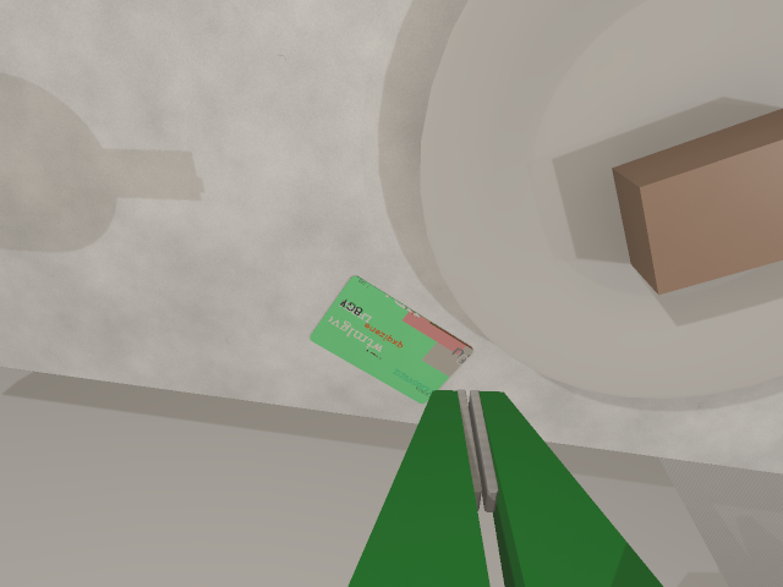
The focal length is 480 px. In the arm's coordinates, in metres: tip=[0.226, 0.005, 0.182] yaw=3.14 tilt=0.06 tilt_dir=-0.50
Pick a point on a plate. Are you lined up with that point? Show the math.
Plate: pixel (553, 191)
Spot straight below the gripper: (450, 229)
Offset right in the picture: about 0.050 m
Offset up in the picture: about 0.016 m
Picture right, in the arm's axes = (cos(yaw), sin(yaw)) = (cos(3.14), sin(3.14)) = (-1.000, 0.002)
Picture up, in the arm's axes = (-sin(yaw), cos(yaw)) = (-0.002, -1.000)
Move = offset right * picture right + offset up * picture up = 0.050 * (-1.000, 0.002) + 0.016 * (-0.002, -1.000) = (-0.050, -0.016) m
New position = tip + move = (0.226, 0.005) + (-0.050, -0.016) = (0.176, -0.011) m
Distance to move = sqrt((-0.050)^2 + (-0.016)^2) = 0.052 m
Lined up (within 0.02 m)? 0.052 >= 0.02, so no
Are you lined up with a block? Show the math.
Block: pixel (705, 206)
Spot straight below the gripper: (450, 229)
Offset right in the picture: about 0.103 m
Offset up in the picture: about 0.020 m
Picture right, in the arm's axes = (cos(yaw), sin(yaw)) = (cos(3.14), sin(3.14)) = (-1.000, 0.002)
Picture up, in the arm's axes = (-sin(yaw), cos(yaw)) = (-0.002, -1.000)
Move = offset right * picture right + offset up * picture up = 0.103 * (-1.000, 0.002) + 0.020 * (-0.002, -1.000) = (-0.103, -0.020) m
New position = tip + move = (0.226, 0.005) + (-0.103, -0.020) = (0.123, -0.015) m
Distance to move = sqrt((-0.103)^2 + (-0.020)^2) = 0.105 m
Lined up (within 0.02 m)? 0.105 >= 0.02, so no
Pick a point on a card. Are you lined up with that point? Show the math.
Card: pixel (389, 340)
Spot straight below the gripper: (450, 229)
Offset right in the picture: about -0.031 m
Offset up in the picture: about -0.079 m
Picture right, in the arm's axes = (cos(yaw), sin(yaw)) = (cos(3.14), sin(3.14)) = (-1.000, 0.002)
Picture up, in the arm's axes = (-sin(yaw), cos(yaw)) = (-0.002, -1.000)
Move = offset right * picture right + offset up * picture up = -0.031 * (-1.000, 0.002) + (-0.079) * (-0.002, -1.000) = (0.031, 0.079) m
New position = tip + move = (0.226, 0.005) + (0.031, 0.079) = (0.257, 0.084) m
Distance to move = sqrt(0.031^2 + 0.079^2) = 0.085 m
Lined up (within 0.02 m)? 0.085 >= 0.02, so no
